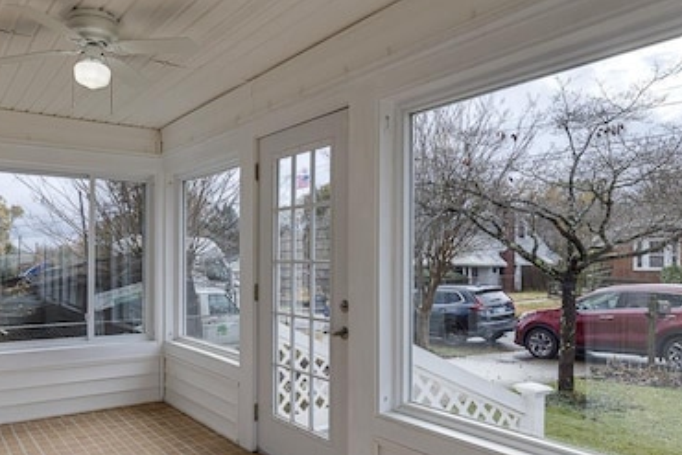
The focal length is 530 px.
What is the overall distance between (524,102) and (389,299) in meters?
1.05

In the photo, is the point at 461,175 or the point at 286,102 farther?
the point at 286,102

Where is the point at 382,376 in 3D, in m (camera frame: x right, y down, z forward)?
(0.20, 0.76, 2.70)

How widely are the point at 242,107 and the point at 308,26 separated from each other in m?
1.01

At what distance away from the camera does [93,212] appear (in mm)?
4491

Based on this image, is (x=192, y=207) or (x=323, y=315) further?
(x=192, y=207)

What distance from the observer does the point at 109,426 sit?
387cm

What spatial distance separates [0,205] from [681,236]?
14.4 feet

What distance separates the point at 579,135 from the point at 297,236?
165cm

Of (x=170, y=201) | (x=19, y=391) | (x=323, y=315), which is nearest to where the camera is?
(x=323, y=315)

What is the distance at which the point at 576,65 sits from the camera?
2252mm

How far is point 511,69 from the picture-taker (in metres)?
2.36

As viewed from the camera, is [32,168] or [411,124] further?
[32,168]

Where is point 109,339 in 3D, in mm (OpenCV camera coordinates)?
(-2091, 1008, 4459)

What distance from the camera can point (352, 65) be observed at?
2.94 meters

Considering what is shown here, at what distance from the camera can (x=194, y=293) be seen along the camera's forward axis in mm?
4497

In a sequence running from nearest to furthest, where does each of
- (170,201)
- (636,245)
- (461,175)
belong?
(636,245)
(461,175)
(170,201)

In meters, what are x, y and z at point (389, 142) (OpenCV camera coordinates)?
(0.22, -0.41, 2.79)

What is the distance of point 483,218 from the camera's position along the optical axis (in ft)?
8.38

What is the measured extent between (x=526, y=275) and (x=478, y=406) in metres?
0.62

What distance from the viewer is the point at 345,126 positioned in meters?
3.03

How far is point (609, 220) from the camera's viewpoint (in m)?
2.15

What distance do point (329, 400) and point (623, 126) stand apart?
1941mm
